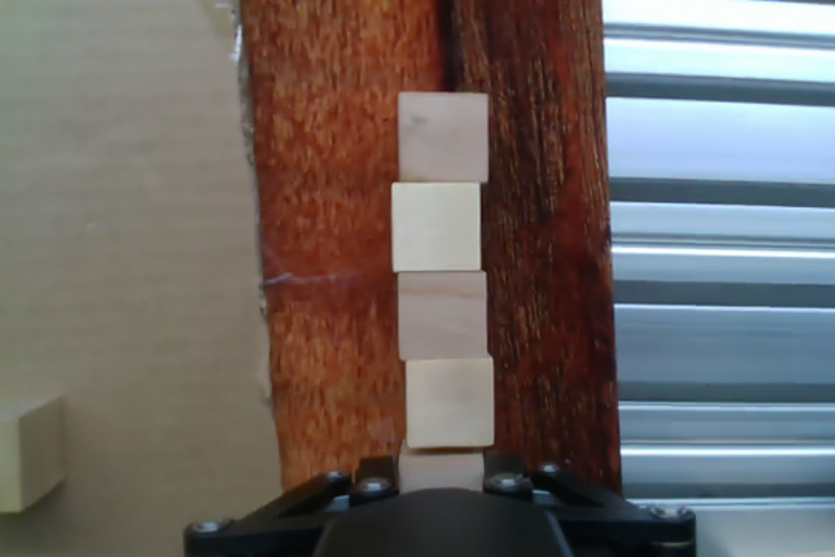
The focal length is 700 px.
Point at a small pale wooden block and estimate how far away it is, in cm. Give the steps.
Position in the image: (443, 118)
Edge pixels: (399, 137), (487, 137)
Size in the image = 487 − 399 = 88 px
Real size ≈ 2.9 cm
Distance = focal length × real size ÷ size in the image = 700 × 2.9 ÷ 88 = 23.1 cm
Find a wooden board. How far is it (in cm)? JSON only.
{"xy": [526, 45], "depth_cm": 26.1}
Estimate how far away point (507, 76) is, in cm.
26.1
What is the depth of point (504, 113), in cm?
26.2
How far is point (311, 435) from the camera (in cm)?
26.0
